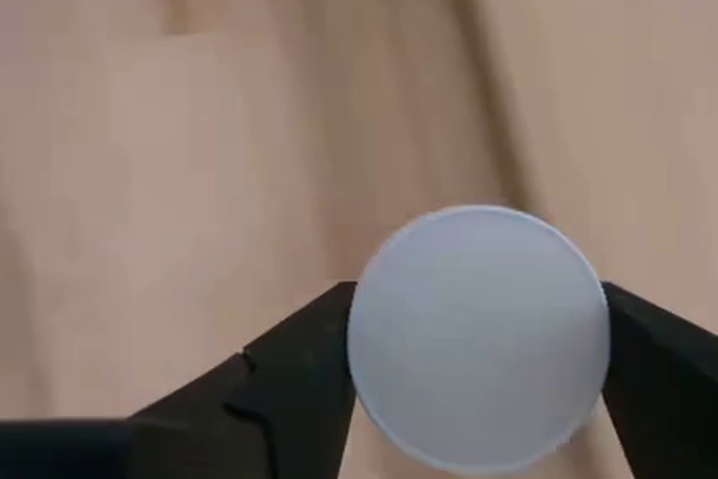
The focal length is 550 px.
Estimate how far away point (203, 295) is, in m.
0.217
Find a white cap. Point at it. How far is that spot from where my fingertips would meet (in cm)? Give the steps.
Where the fingertips would meet: pixel (483, 304), depth ≈ 10.9 cm
White cap: pixel (476, 333), depth ≈ 9.0 cm
Forward = object depth − fingertip depth = 9.0 − 10.9 = -1.9 cm
Right of the fingertips ≈ -0.3 cm
Down from the fingertips ≈ 0.2 cm
Distance = √(forward² + right² + down²) = √((-1.9)² + (-0.3)² + 0.2²) = 1.9 cm
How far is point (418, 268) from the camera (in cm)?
9.0
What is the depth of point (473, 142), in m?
0.251
